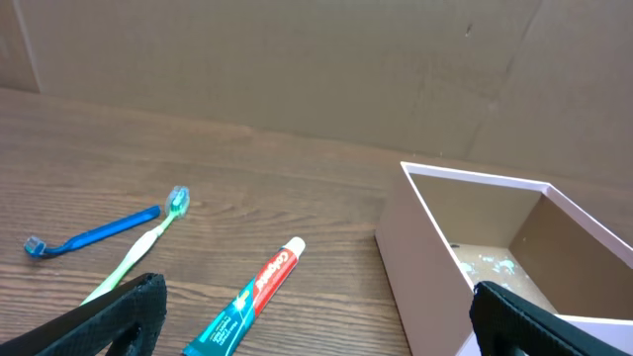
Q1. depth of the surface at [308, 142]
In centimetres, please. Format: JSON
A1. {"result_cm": 58.6}

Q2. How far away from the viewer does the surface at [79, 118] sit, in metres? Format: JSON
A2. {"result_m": 0.508}

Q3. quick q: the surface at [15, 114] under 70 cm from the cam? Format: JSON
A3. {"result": true}

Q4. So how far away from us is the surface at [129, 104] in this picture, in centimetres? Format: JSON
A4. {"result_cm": 56.6}

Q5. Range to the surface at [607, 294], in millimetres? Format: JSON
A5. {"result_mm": 282}

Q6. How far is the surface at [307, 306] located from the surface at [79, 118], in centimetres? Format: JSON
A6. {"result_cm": 48.0}

